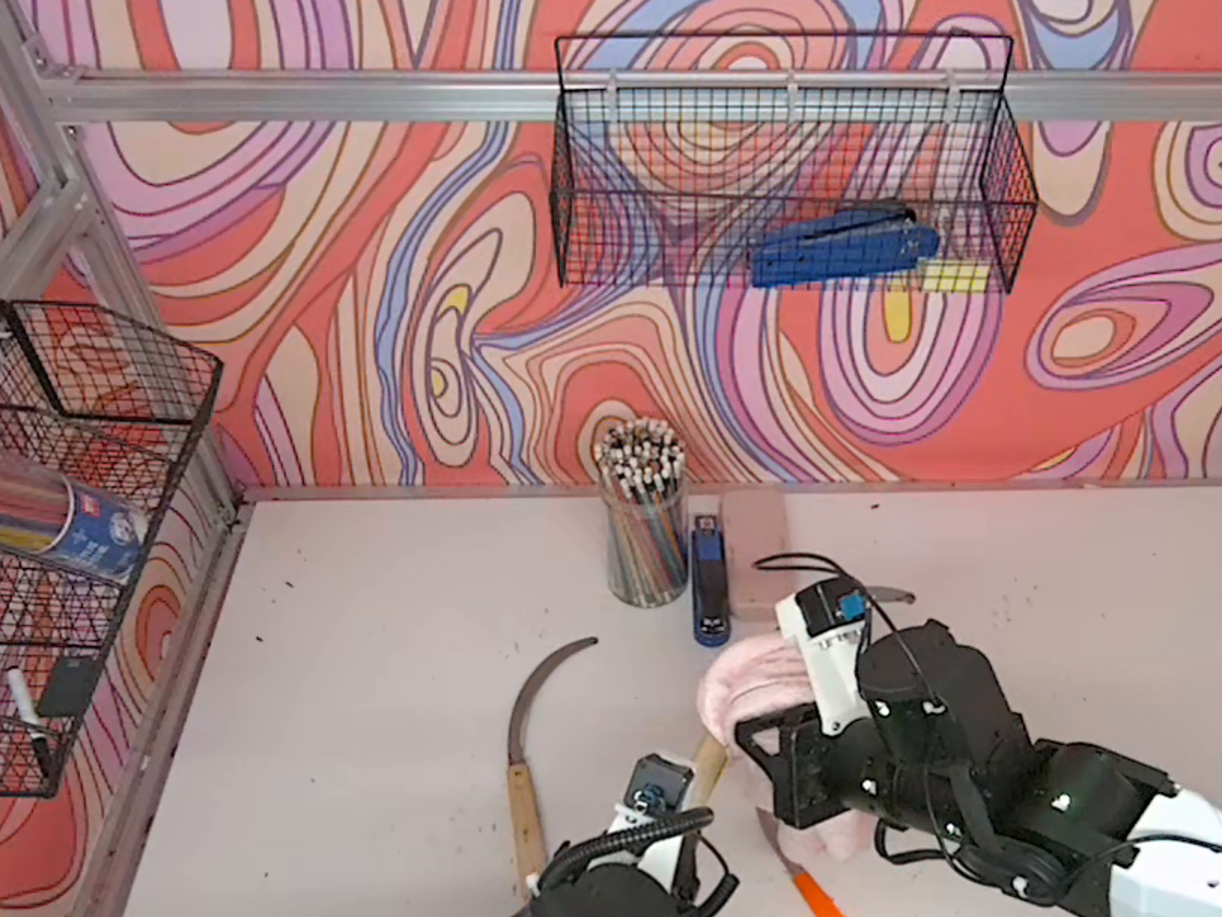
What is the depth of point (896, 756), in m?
0.598
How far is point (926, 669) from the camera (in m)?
0.571
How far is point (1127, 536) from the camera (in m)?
1.188
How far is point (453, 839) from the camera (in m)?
0.973
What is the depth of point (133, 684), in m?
1.081
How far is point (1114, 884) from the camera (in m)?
0.534
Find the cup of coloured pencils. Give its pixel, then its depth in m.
(646, 538), 1.051 m
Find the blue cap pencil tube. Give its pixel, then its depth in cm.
(57, 512), 74.2 cm
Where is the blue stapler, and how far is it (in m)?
(709, 545), 1.140 m
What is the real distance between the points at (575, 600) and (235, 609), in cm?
35.5
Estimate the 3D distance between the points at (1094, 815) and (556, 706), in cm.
60.0
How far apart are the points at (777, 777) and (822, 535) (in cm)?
51.2
